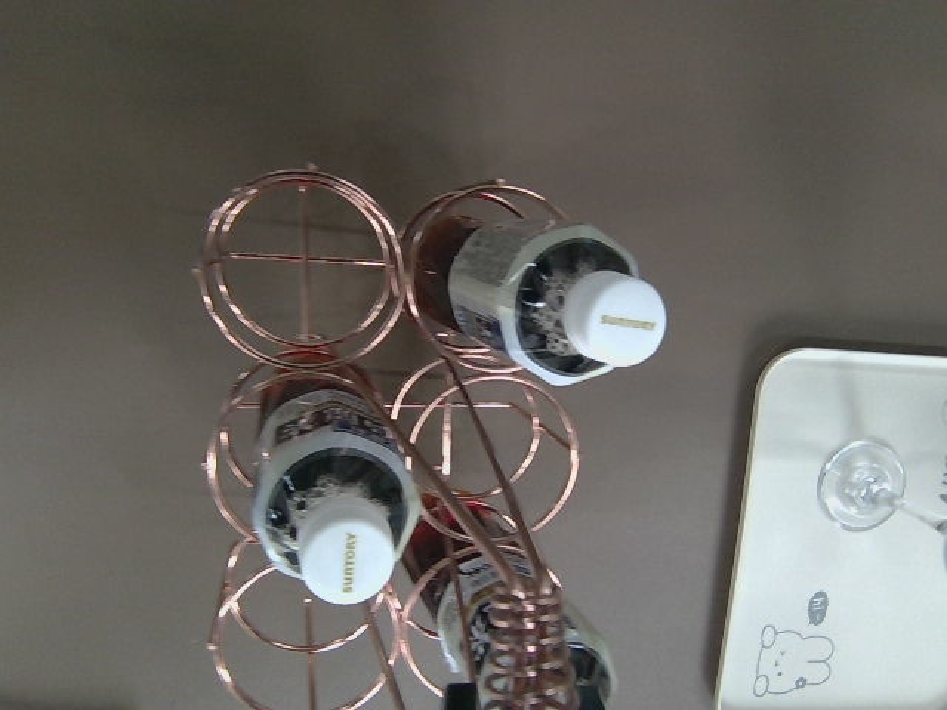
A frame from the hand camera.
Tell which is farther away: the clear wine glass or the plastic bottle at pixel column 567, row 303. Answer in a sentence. Of the clear wine glass and the plastic bottle at pixel column 567, row 303, the one with the larger depth is the clear wine glass.
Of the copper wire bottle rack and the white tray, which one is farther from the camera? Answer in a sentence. Measured from the camera, the farther of the white tray and the copper wire bottle rack is the white tray.
